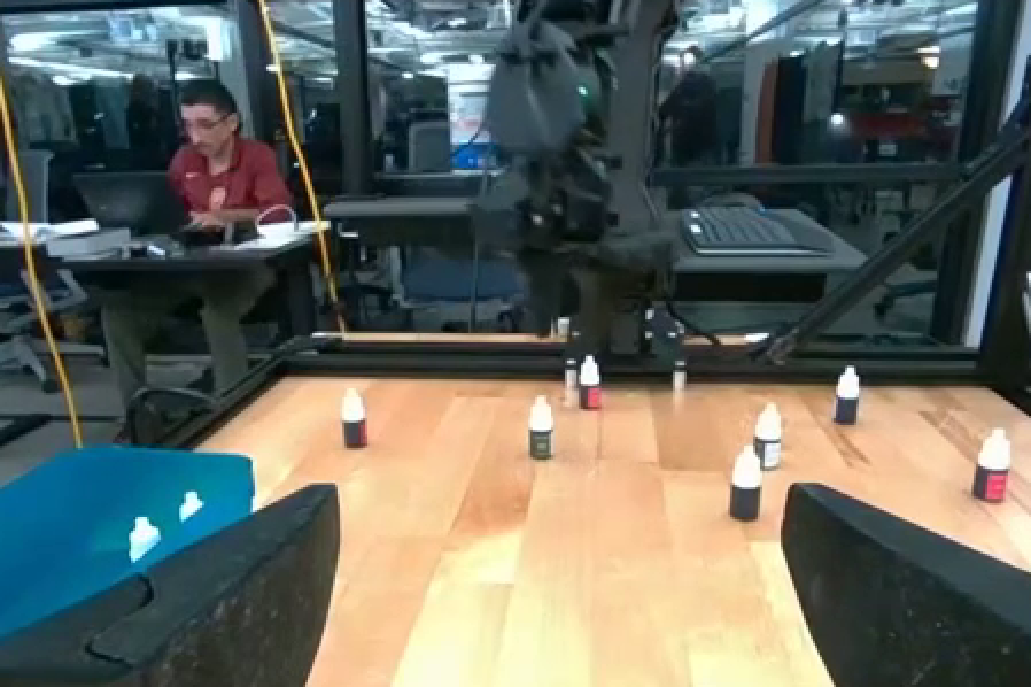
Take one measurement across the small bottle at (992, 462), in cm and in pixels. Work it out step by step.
Actual size ≈ 4.7 cm
Edges: (987, 499), (998, 431)
Size in pixels = sqrt((998 - 987)^2 + (499 - 431)^2) = 69 px
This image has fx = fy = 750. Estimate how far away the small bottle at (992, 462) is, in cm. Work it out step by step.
Depth = focal length * actual size / size in pixels = 750 * 4.7 / 69 = 51.1 cm
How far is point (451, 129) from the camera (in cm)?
148.7
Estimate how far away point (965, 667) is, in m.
0.07
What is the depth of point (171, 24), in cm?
314.1
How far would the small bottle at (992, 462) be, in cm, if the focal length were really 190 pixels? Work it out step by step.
Depth = focal length * actual size / size in pixels = 190 * 4.7 / 69 = 12.9 cm
